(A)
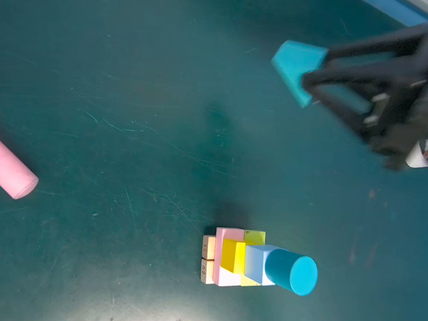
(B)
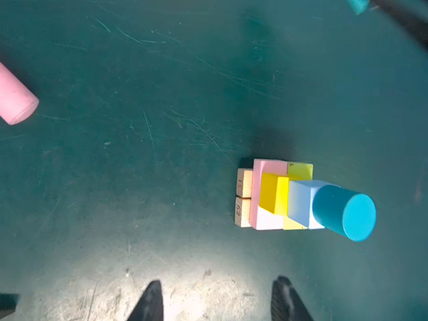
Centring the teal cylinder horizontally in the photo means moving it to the left.
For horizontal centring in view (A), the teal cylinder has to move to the left.
